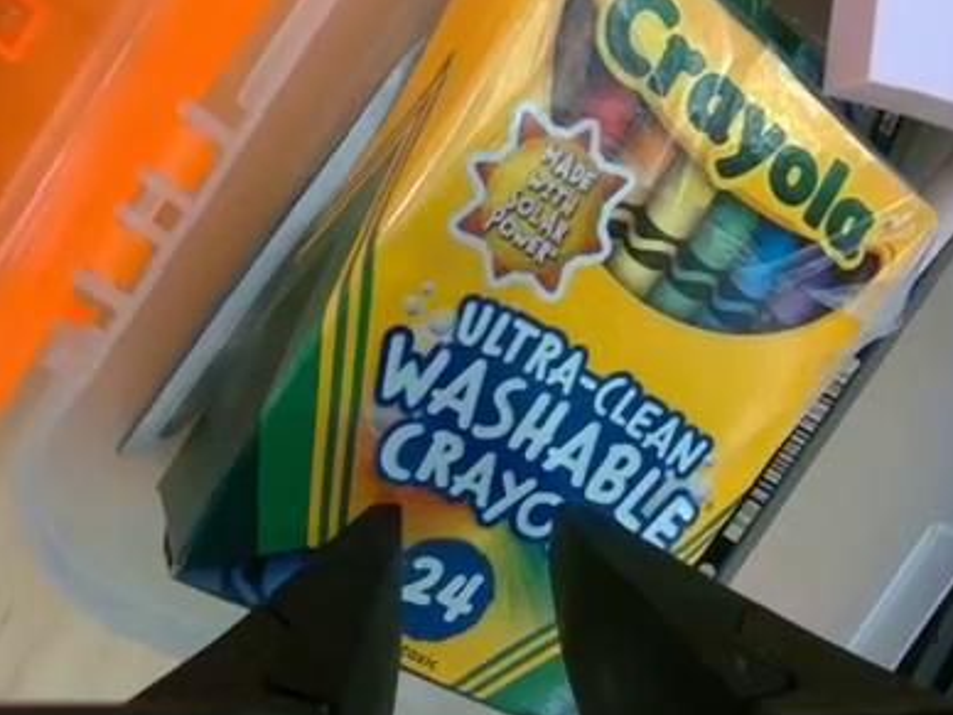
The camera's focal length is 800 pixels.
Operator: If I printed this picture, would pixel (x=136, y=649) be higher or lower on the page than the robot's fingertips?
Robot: lower
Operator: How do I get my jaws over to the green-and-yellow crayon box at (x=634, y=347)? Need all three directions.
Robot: 0.022m right, 0.027m up, 0.005m forward
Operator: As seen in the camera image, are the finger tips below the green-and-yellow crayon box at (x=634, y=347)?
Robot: yes
